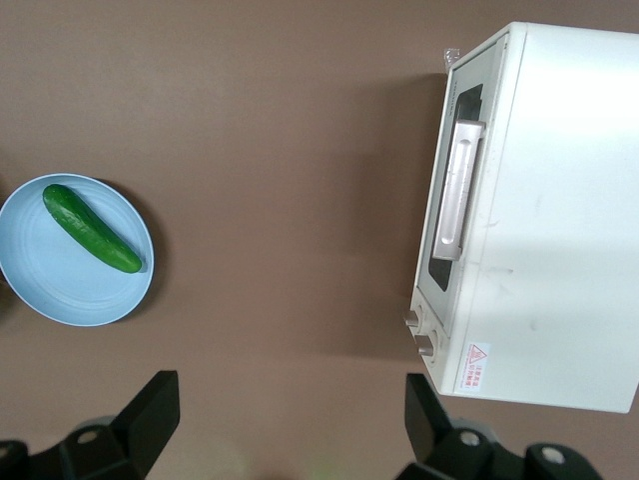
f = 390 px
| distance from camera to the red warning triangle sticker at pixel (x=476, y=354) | 15.2 inches. |
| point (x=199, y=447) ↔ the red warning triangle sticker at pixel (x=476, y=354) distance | 20.2 inches. |
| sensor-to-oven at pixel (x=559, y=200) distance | 13.6 inches. |
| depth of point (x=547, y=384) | 15.5 inches. |
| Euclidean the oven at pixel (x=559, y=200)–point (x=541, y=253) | 2.0 inches. |
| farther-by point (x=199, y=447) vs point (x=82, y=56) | 5.4 inches. |
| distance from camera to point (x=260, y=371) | 24.4 inches. |
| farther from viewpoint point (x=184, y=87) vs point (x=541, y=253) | Point (x=184, y=87). |
